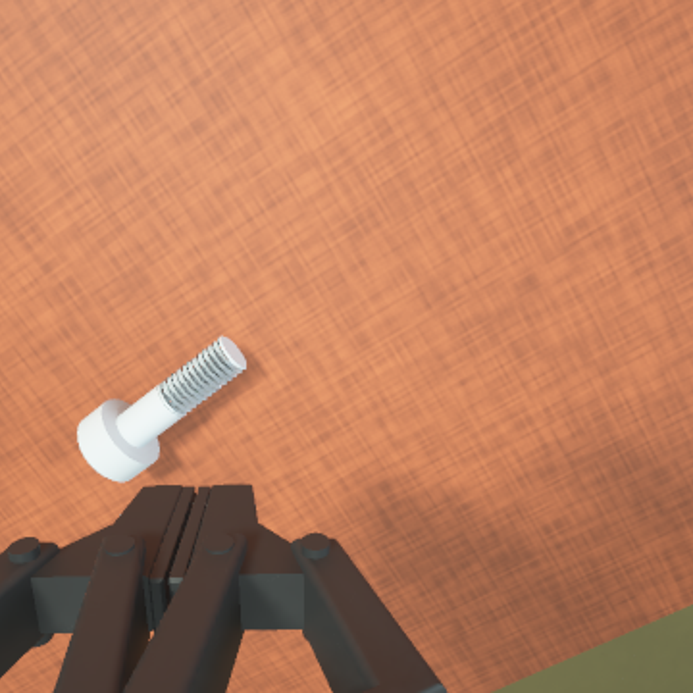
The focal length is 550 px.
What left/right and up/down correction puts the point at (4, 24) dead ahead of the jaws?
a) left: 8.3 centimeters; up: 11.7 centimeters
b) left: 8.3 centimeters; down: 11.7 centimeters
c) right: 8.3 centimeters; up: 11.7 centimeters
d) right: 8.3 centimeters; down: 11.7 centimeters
a

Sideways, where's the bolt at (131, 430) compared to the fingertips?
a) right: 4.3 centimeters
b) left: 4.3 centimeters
b

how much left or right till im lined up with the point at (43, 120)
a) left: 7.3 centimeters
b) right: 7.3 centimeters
a

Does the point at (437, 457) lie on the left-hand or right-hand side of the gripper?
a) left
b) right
b

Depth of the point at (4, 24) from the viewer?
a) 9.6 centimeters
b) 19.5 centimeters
b

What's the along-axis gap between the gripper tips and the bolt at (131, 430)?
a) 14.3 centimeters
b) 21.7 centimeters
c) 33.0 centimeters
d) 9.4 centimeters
d

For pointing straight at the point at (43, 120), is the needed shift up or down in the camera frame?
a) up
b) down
a

